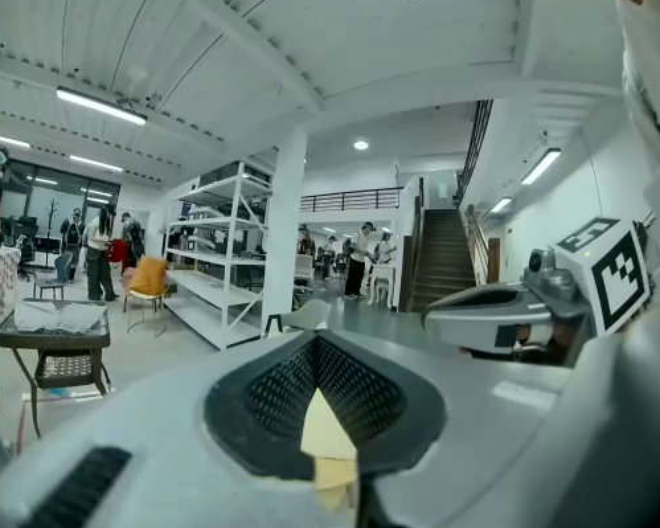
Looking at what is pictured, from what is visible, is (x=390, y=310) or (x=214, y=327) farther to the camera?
(x=390, y=310)

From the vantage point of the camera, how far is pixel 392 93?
1498 mm

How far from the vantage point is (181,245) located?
2.616 m

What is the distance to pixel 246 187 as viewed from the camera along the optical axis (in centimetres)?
209.8

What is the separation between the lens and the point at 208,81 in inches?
54.56

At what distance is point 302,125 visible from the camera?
1998 mm

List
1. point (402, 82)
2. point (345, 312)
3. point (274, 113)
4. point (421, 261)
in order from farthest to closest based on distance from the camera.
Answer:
point (421, 261)
point (345, 312)
point (274, 113)
point (402, 82)

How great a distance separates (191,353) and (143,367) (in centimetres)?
52.7

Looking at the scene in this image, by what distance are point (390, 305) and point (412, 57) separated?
11.978ft

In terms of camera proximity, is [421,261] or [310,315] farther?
[421,261]

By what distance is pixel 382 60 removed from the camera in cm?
123.4

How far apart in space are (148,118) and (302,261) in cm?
376.5

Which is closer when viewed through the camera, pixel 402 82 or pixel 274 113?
pixel 402 82

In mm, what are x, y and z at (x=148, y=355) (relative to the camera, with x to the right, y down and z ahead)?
(-1769, 998, 1501)

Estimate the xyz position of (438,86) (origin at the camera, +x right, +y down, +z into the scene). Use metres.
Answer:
(1.060, -1.582, 1.301)

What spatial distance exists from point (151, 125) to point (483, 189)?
6236mm

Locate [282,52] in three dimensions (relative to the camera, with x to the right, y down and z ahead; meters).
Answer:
(-0.389, -1.872, 1.150)

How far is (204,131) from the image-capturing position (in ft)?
7.718

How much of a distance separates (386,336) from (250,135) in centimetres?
340.4

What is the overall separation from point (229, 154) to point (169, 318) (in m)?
2.790

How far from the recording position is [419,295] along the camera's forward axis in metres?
3.687

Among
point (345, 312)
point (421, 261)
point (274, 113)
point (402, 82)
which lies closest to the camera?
point (402, 82)

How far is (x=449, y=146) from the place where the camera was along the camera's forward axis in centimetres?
580.4
